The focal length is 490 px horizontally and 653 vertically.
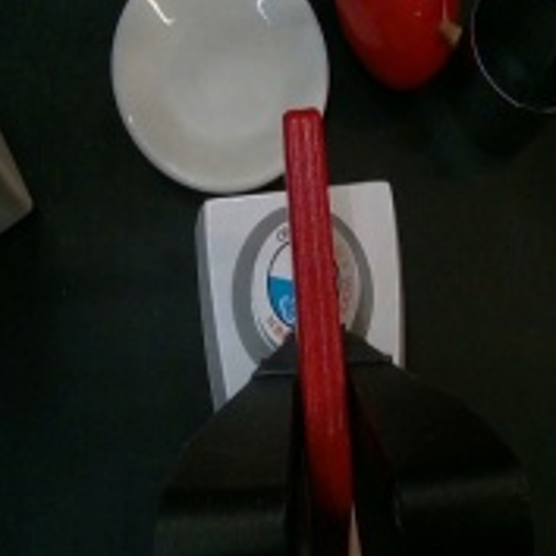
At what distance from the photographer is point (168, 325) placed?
0.195m

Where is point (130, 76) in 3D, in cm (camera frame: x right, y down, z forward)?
(-6.2, -6.3, 20.9)

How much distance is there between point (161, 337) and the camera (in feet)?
0.635

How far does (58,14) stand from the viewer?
0.723 ft

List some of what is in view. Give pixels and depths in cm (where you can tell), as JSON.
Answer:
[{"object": "iron", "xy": [243, 309]}, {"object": "round white dish", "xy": [218, 73], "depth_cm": 21.7}]

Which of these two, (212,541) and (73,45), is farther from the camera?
(73,45)

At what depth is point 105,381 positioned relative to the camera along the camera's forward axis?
18.9 centimetres

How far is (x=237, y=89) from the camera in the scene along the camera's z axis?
21.6 cm

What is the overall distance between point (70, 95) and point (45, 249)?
52mm

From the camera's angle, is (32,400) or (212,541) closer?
(212,541)

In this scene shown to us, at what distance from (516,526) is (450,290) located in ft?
0.491

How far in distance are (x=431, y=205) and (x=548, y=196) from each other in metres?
0.059

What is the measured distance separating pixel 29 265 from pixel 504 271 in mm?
198

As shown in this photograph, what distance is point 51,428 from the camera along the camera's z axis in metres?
0.184

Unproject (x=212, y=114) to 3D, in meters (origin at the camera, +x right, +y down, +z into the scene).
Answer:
(-0.028, -0.053, 0.213)

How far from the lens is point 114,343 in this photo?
0.192 m

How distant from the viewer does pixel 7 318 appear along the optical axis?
191 mm

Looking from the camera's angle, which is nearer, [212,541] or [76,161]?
[212,541]
